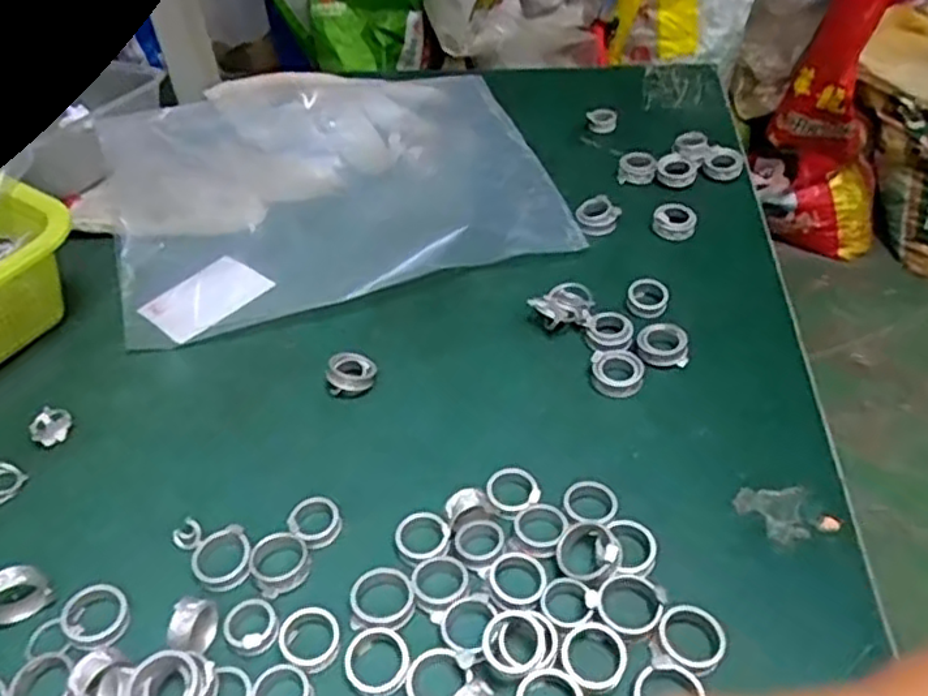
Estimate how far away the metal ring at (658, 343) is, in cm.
44.5
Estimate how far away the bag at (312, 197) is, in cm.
55.4
